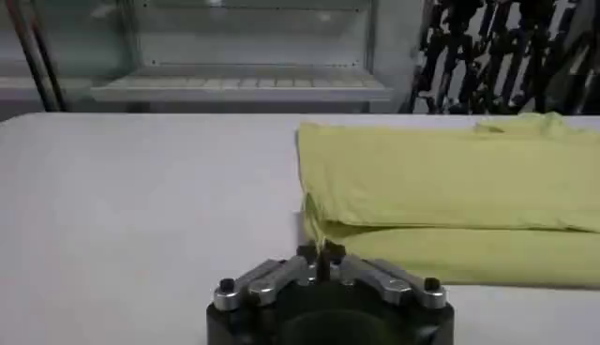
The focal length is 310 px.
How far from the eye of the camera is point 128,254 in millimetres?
206

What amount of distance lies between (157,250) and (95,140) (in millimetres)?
232

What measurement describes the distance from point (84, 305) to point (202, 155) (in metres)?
0.188

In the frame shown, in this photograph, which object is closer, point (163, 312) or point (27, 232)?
point (163, 312)

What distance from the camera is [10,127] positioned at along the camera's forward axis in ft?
1.303

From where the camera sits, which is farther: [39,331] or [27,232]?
[27,232]

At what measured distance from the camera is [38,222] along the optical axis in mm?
232

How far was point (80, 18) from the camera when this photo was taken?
842 mm

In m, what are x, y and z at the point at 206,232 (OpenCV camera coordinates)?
(-0.069, 0.041, 0.226)

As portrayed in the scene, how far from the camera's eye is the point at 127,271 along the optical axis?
0.635ft

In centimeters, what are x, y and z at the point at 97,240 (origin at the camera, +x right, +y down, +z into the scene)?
(-14.4, 4.5, 21.7)

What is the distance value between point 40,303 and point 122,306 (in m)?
0.046

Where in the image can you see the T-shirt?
(450, 202)

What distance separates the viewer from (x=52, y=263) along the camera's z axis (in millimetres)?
198

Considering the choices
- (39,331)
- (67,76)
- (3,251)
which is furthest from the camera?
(67,76)

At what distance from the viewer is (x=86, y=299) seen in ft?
0.574

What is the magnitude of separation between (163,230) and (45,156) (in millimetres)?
208

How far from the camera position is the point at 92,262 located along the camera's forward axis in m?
0.199
